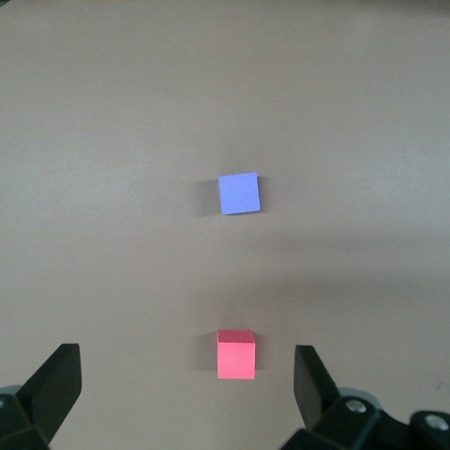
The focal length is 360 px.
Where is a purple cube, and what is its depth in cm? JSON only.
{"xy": [239, 191], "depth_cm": 57.8}
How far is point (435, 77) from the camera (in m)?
0.623
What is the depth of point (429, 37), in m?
0.619
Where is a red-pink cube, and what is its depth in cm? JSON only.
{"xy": [235, 342], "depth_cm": 60.0}
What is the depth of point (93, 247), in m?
0.642
